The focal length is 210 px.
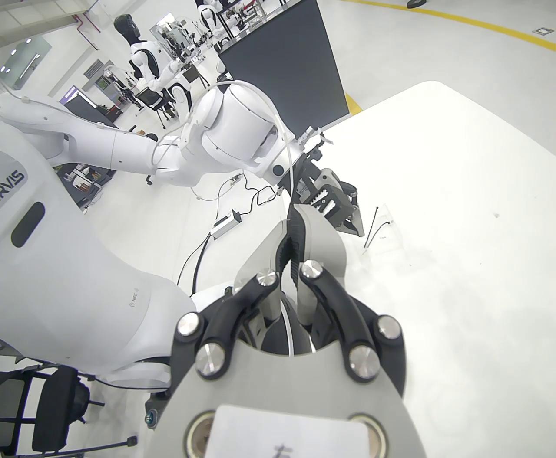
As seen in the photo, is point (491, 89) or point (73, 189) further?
point (73, 189)

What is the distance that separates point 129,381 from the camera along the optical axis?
1.439 feet

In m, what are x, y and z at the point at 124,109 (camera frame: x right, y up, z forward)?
(-3.975, 2.674, 4.847)

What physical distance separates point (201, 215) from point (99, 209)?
3089 millimetres

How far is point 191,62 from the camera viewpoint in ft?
11.98

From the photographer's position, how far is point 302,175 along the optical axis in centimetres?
28.6

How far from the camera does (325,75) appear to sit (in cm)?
163.4

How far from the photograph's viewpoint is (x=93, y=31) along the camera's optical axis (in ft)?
12.71

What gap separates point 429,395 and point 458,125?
591 mm

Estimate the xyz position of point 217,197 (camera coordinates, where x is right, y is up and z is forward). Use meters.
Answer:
(-0.700, 0.225, 2.145)

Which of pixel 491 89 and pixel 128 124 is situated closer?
pixel 491 89

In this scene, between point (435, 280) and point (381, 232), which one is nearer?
point (435, 280)

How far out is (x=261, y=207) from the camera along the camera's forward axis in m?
1.79

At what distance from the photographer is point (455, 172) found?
1.514ft

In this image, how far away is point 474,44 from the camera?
1690 millimetres

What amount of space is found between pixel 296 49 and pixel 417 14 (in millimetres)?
2307

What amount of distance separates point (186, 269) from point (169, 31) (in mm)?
4798

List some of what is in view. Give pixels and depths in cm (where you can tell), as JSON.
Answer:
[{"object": "zip tie", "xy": [371, 227]}, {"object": "tabletop", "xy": [456, 174], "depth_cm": 45.8}]
